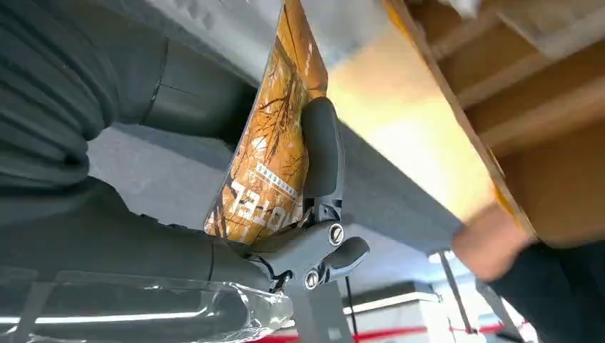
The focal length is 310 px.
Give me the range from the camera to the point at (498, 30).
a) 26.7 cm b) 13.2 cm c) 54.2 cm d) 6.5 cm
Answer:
b)
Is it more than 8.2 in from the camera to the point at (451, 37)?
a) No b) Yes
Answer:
a)
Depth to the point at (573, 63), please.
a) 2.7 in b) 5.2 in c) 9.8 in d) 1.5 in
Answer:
b)
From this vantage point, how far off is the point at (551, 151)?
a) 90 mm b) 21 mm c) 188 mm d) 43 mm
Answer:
c)
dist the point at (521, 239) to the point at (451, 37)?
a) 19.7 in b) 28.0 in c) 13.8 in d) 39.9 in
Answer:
a)
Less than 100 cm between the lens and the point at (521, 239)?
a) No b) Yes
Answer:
b)
